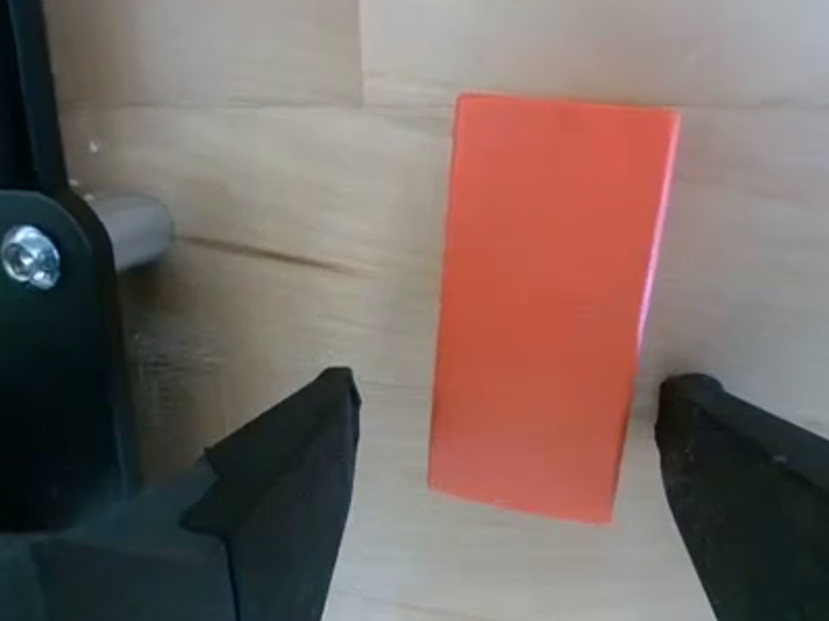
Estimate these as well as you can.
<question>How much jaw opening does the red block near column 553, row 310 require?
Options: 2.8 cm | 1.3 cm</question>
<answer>2.8 cm</answer>
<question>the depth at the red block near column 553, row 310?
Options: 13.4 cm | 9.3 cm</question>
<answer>9.3 cm</answer>
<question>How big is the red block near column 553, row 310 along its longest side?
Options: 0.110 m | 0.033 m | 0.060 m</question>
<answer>0.060 m</answer>
